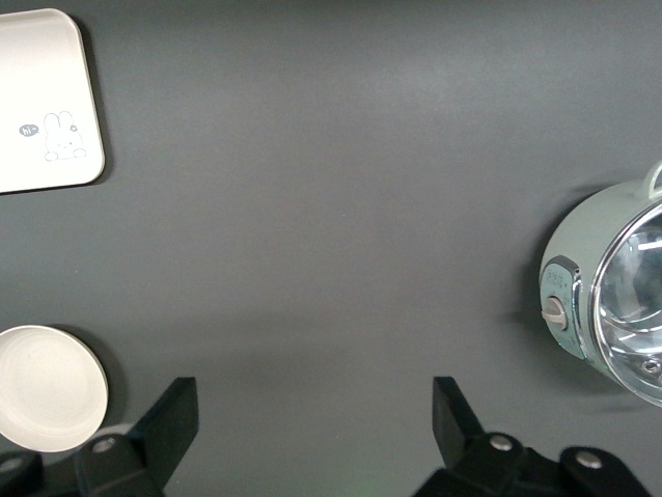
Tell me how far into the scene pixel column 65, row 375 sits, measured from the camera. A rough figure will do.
Approximately 0.60 meters.
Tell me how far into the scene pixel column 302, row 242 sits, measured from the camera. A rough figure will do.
Approximately 0.55 meters.
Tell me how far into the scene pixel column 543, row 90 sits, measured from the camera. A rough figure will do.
Approximately 0.50 meters.
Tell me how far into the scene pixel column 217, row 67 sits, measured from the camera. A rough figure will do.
Approximately 0.52 meters.
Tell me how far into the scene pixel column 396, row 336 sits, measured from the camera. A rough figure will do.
Approximately 0.57 meters.
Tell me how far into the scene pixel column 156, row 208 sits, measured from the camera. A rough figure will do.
Approximately 0.56 meters.
